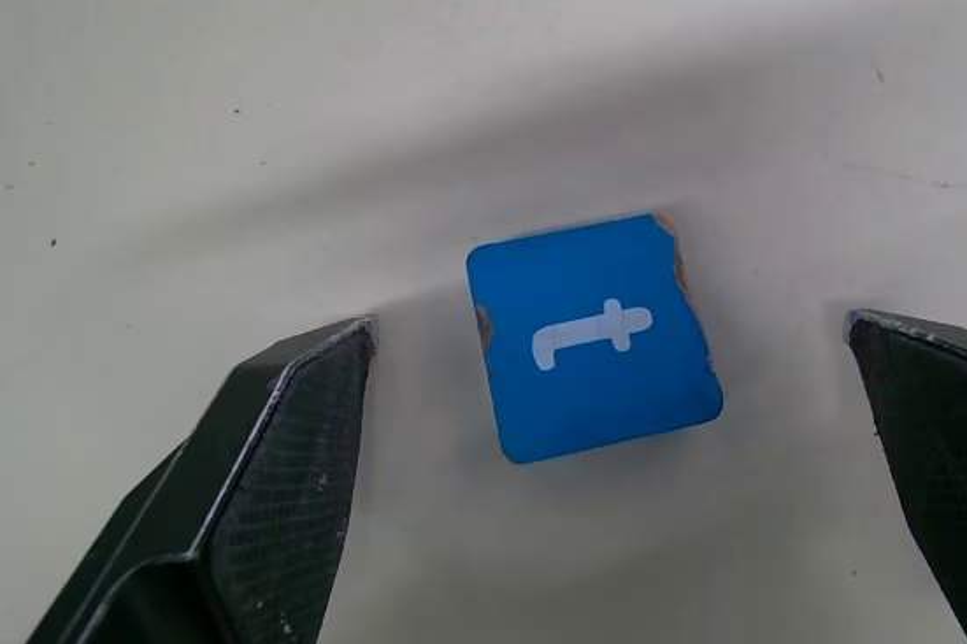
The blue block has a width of 1.1 inches.
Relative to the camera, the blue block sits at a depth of 3.6 inches.
